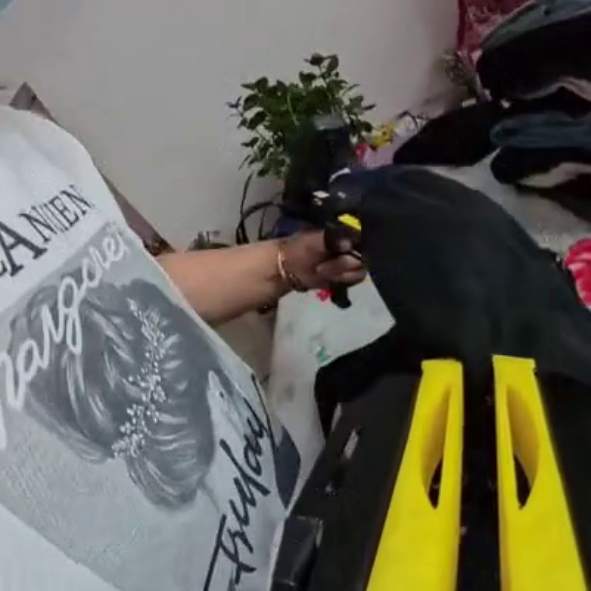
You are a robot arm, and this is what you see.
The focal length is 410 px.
Input: What's the as-the-crow-flies distance from the surface at <420, 22> to the surface at <220, 202>? I need it in m.
Output: 0.99
Input: Check whether the distance from the camera to the surface at <214, 127> exceeds 4 m. (yes/no)
Output: no
Input: What's the camera's distance to the surface at <432, 70>? I need it in m.
Output: 1.39
Input: At what distance from the camera does the surface at <559, 127> appear? I need it in m.
Output: 0.50
Input: I'd like the distance from the camera to the surface at <173, 236>. I need it in m.
Output: 1.77
Input: Which one is deeper in the image, the surface at <420, 22> or the surface at <162, 174>?
Output: surface at <162, 174>
Input: Find the depth of the surface at <220, 202>. I need it in m.
Output: 1.67
